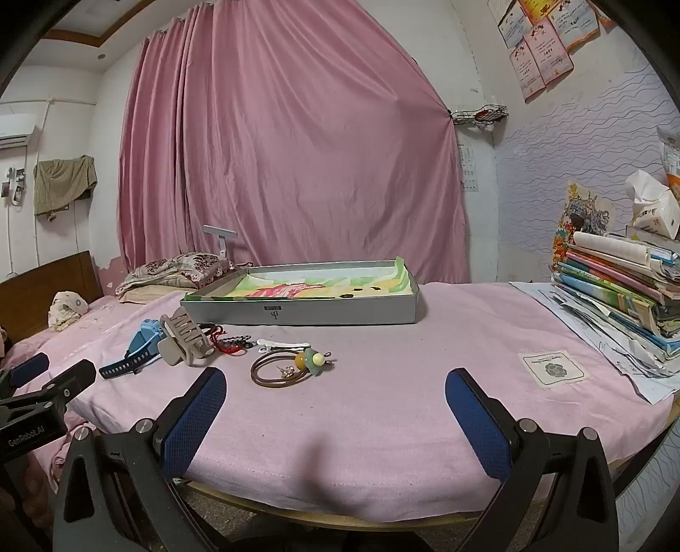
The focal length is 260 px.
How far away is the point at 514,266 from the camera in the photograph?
3.623 feet

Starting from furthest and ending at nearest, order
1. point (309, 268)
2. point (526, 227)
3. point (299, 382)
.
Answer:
point (526, 227), point (309, 268), point (299, 382)

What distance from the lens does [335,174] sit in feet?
4.199

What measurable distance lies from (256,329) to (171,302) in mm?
285

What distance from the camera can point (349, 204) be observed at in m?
1.327

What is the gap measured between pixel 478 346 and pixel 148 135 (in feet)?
6.938

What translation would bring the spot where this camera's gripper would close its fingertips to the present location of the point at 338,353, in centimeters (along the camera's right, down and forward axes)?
(0.1, 2.2, 13.3)

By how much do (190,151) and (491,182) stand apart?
1.797 metres

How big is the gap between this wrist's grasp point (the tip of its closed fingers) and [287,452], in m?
0.072

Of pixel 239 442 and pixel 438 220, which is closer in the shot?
pixel 239 442

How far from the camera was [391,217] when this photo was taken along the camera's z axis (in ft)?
4.313

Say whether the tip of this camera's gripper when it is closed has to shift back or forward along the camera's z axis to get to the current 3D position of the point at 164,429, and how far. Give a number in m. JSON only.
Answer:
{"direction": "back", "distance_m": 0.070}

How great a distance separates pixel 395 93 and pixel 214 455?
1.517 metres

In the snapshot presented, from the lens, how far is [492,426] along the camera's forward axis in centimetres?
6.5

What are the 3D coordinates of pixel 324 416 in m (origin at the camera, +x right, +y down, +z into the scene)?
(-0.009, 0.088, 0.176)

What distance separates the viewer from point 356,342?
0.284 metres

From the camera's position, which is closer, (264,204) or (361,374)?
(361,374)

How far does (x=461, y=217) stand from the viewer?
1.221 meters

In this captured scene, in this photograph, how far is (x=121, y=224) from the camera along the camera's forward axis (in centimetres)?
144.2

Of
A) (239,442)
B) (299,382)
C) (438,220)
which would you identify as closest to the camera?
(239,442)

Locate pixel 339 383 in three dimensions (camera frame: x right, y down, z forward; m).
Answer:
(0.003, 0.075, 0.214)

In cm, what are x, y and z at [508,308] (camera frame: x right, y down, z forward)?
(24.5, 1.7, 31.3)

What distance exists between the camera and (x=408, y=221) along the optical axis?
130.5 cm

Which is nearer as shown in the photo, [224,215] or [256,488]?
[256,488]

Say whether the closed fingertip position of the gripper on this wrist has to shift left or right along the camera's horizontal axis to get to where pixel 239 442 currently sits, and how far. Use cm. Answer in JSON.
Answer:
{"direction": "left", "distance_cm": 6.7}

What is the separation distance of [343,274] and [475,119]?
1.236 m

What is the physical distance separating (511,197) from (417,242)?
0.575 meters
